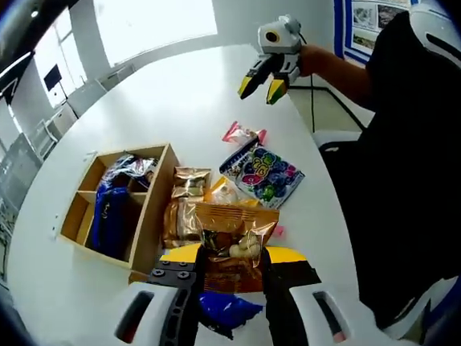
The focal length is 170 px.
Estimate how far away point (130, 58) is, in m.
1.78
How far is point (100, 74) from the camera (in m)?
1.83
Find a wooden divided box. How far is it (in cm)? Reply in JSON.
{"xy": [149, 212], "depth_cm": 19.3}
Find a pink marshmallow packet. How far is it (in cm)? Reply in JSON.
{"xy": [241, 134], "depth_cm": 29.1}
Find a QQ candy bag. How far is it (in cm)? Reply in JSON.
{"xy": [264, 173], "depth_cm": 24.3}
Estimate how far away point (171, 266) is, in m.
0.07
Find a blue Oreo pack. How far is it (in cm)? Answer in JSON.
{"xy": [226, 310], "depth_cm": 10.9}
